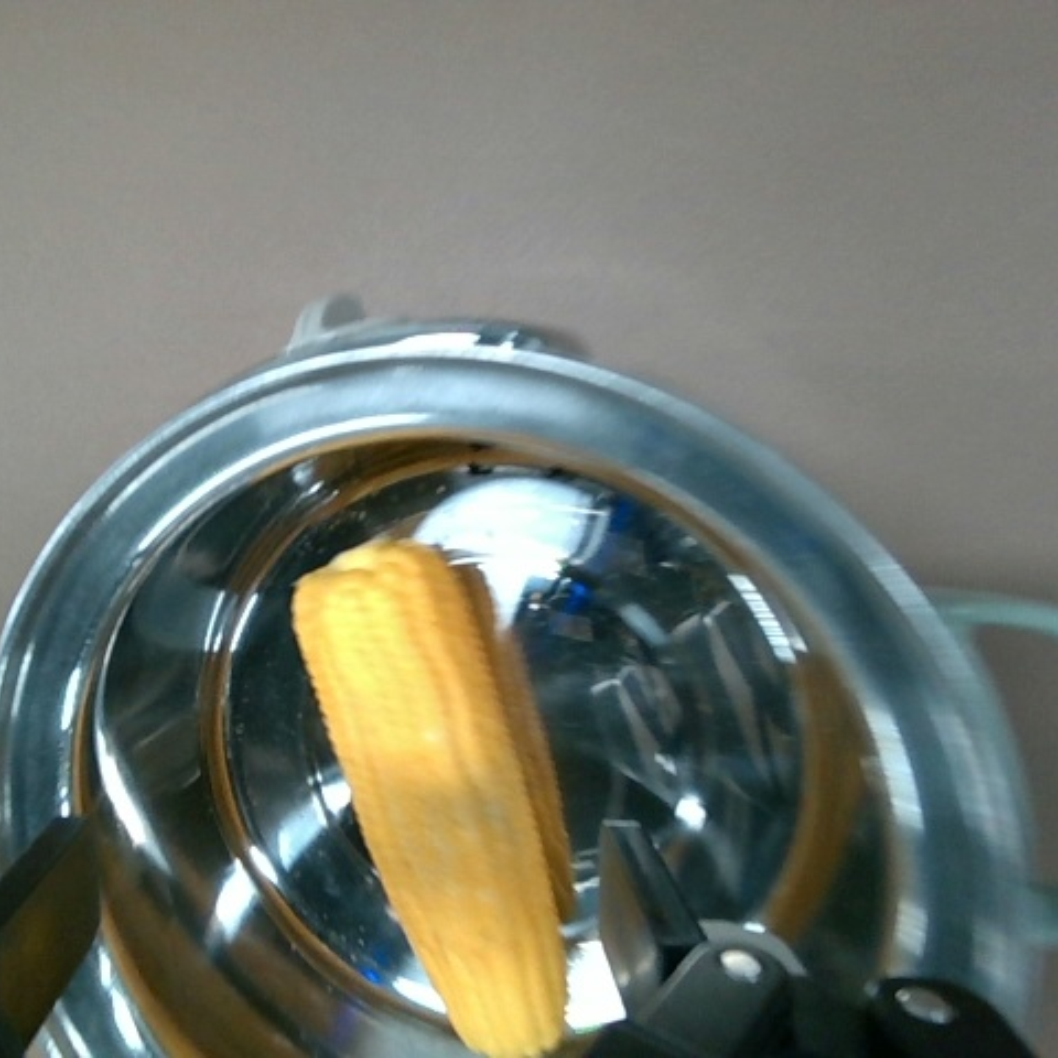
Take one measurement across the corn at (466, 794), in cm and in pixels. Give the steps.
Physical size ≈ 5.1 cm
Edge pixels: (359, 831), (553, 766)
Size in pixels = √((553 − 359)² + (831 − 766)²) = 205 px
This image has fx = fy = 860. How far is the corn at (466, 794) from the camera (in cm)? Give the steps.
Distance = focal length × physical size ÷ size in pixels = 860 × 5.1 ÷ 205 = 21.4 cm
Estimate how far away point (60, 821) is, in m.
0.144
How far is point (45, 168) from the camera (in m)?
0.354
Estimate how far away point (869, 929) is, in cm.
18.3
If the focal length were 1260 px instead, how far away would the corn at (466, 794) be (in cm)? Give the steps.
Distance = focal length × physical size ÷ size in pixels = 1260 × 5.1 ÷ 205 = 31.3 cm
